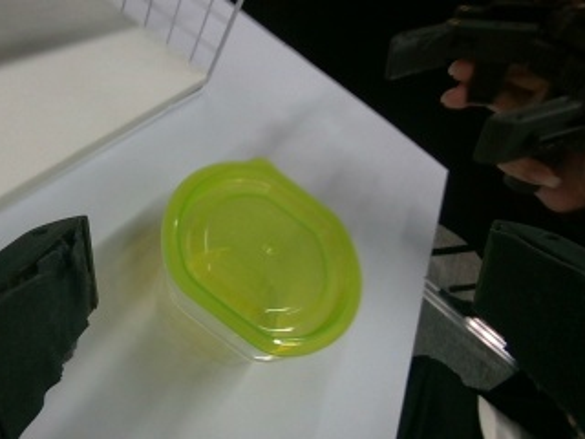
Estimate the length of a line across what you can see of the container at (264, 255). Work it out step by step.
Real size: about 10.1 cm
Edge pixels: (174, 194), (346, 330)
Size in the image = sqrt((346 - 174)^2 + (330 - 194)^2) = 219 px
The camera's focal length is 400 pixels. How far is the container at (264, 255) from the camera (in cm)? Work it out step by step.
Depth = focal length * real size / size in the image = 400 * 10.1 / 219 = 18.4 cm
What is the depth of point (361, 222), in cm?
34.0
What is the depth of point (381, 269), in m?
0.32
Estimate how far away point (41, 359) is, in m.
0.07
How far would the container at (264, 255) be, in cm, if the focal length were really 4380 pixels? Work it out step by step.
Depth = focal length * real size / size in the image = 4380 * 10.1 / 219 = 202.0 cm
